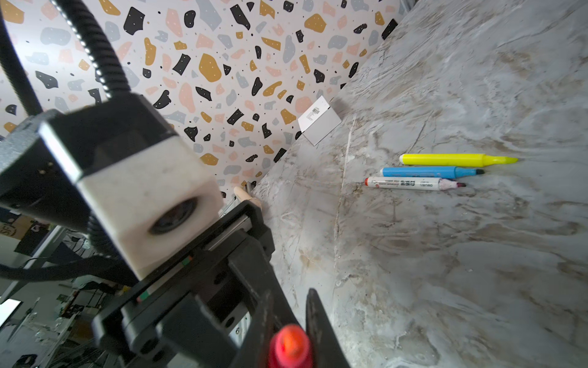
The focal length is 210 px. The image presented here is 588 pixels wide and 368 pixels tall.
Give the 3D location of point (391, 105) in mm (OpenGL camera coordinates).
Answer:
(204, 143, -413)

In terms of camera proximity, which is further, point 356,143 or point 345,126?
point 345,126

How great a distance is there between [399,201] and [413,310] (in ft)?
0.423

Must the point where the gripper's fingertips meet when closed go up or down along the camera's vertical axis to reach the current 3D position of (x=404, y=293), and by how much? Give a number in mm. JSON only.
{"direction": "down", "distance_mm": 66}

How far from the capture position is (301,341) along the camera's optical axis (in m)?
0.065

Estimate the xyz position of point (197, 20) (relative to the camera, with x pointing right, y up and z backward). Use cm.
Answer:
(-23.7, 38.5, -52.5)

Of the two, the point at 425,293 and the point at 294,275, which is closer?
the point at 425,293

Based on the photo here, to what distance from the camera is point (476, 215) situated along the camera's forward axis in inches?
8.76

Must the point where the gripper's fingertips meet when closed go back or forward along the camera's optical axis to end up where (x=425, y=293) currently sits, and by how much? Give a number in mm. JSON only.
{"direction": "forward", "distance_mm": 123}

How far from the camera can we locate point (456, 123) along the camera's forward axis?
0.295 metres

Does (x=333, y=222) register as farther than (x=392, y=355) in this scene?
Yes

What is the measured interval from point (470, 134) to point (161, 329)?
0.367 metres

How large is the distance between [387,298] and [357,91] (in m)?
0.459

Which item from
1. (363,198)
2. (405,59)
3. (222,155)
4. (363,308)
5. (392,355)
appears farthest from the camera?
(222,155)

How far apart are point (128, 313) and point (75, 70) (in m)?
0.687

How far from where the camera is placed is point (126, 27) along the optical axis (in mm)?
501

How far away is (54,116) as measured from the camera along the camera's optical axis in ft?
0.208

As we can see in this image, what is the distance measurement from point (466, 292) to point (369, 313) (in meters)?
0.101

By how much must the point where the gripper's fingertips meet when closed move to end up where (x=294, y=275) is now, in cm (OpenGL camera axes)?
(0.8, -10.0, -26.4)

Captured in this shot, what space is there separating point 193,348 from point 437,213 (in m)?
0.276

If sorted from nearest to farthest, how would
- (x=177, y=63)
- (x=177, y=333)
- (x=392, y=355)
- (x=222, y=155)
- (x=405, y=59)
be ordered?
1. (x=177, y=333)
2. (x=392, y=355)
3. (x=405, y=59)
4. (x=177, y=63)
5. (x=222, y=155)

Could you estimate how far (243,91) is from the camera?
0.618m

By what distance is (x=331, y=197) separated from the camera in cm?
39.7

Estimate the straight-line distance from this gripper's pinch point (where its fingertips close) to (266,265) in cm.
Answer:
2.8

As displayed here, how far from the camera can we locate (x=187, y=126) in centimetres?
62.3

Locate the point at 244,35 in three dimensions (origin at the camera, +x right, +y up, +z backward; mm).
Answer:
(-122, 373, -561)

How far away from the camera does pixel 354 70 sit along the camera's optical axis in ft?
2.183
